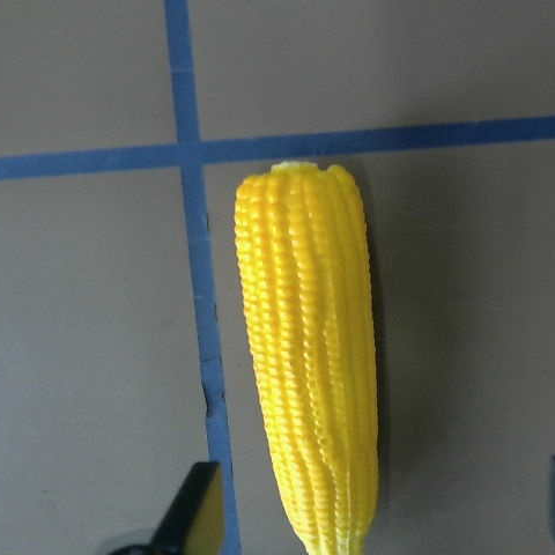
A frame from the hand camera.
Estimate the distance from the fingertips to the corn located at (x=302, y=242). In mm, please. around 83 mm
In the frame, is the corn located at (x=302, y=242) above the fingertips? yes
